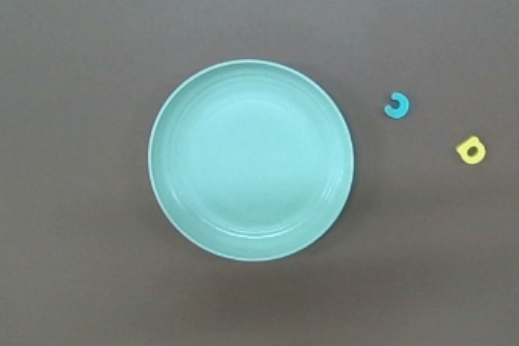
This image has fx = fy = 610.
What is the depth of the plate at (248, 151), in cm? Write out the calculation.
Real size ≈ 19.6 cm
Edge pixels: (148, 159), (353, 159)
Apparent size = 353 − 148 = 205 px
Depth = focal length × real size ÷ apparent size = 610 × 19.6 ÷ 205 = 58.3 cm
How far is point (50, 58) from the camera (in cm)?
58.3
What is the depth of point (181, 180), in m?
0.596
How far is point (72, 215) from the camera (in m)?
0.618
